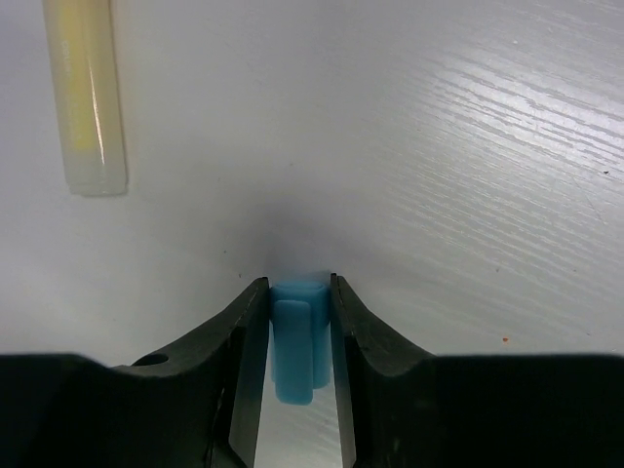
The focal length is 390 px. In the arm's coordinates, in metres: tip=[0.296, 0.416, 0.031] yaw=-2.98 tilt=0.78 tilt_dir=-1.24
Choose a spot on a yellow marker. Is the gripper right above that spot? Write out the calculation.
Yellow marker: at (76, 23)
Spot straight below the gripper: (300, 286)
Gap right in the image ~ -0.080 m
Gap up in the image ~ 0.099 m
Image right, in the arm's axes = (cos(yaw), sin(yaw)) = (cos(-2.98), sin(-2.98)) = (-0.987, -0.161)
Image up, in the arm's axes = (-sin(yaw), cos(yaw)) = (0.161, -0.987)
Move = gap right * image right + gap up * image up = -0.080 * (-0.987, -0.161) + 0.099 * (0.161, -0.987) = (0.095, -0.085) m
Target = tip + move = (0.296, 0.416) + (0.095, -0.085) = (0.391, 0.331) m
Distance to move = sqrt(0.095**2 + (-0.085)**2) = 0.127 m
Lined up (within 0.02 m)? 0.127 >= 0.02, so no
